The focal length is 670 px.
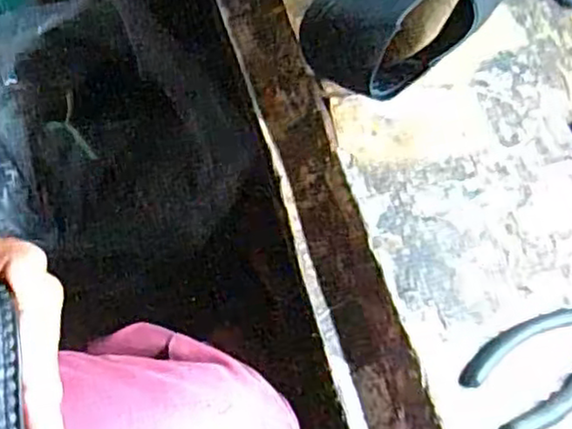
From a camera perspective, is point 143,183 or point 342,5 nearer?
point 342,5

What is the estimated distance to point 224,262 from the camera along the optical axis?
0.920 m

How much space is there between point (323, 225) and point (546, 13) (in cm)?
25.7

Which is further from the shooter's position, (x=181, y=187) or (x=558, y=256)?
(x=181, y=187)

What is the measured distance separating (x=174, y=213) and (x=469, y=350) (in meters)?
0.561

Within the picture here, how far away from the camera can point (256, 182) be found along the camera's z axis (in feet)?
3.022

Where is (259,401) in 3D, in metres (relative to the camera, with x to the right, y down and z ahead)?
(-0.020, 0.115, 0.440)

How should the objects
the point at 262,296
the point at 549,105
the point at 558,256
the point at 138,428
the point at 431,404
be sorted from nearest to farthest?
1. the point at 138,428
2. the point at 431,404
3. the point at 558,256
4. the point at 549,105
5. the point at 262,296

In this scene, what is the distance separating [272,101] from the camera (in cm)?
54.5

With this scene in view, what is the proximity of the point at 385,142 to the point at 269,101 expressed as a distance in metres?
0.106

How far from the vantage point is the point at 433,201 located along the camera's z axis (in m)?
0.484

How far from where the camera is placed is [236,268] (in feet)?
3.010

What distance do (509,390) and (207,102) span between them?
58.8 cm

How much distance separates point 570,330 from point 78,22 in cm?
69.8

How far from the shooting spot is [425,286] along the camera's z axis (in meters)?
0.459

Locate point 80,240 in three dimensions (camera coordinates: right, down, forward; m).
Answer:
(-0.295, 0.038, 0.938)

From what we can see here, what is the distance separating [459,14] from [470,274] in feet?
0.613

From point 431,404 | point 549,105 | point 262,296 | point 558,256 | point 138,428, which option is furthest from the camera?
point 262,296

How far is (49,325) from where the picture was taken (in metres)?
0.293

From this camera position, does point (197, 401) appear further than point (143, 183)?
No

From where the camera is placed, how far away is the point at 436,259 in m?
0.468

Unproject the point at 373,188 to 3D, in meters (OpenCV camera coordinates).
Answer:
(0.057, -0.019, 0.479)

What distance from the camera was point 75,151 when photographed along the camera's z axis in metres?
0.940
